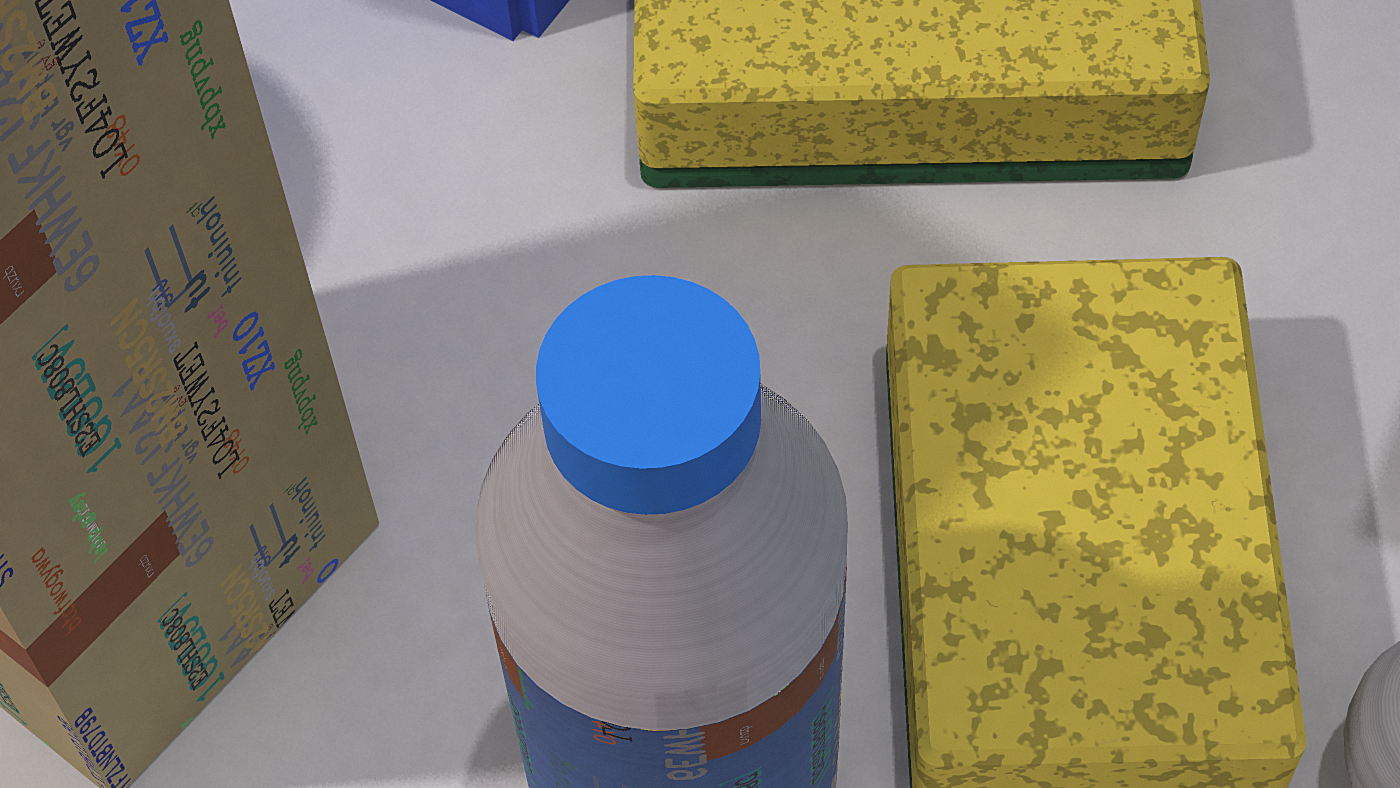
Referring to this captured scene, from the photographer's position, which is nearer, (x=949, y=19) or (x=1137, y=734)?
(x=1137, y=734)

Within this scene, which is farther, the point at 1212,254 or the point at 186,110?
the point at 1212,254

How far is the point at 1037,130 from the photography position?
521 millimetres

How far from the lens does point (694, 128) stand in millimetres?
520

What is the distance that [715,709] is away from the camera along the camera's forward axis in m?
0.384

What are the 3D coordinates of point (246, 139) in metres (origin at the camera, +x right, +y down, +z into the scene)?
(-0.067, -0.037, 0.389)

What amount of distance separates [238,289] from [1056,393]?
0.152 m

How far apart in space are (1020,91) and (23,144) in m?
0.225

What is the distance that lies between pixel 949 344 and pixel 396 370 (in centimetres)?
11.1

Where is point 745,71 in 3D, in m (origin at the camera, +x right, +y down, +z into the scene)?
(0.009, -0.063, 0.514)

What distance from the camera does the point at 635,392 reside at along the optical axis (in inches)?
13.79

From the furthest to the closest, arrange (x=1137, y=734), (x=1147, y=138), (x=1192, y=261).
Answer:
1. (x=1147, y=138)
2. (x=1192, y=261)
3. (x=1137, y=734)

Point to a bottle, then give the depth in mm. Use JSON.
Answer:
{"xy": [665, 556], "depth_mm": 363}

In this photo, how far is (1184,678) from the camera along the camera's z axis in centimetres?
44.7

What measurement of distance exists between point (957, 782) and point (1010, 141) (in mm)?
139

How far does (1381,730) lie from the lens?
43.9 centimetres

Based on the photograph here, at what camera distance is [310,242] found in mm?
534

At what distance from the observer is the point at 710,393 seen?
1.148 ft
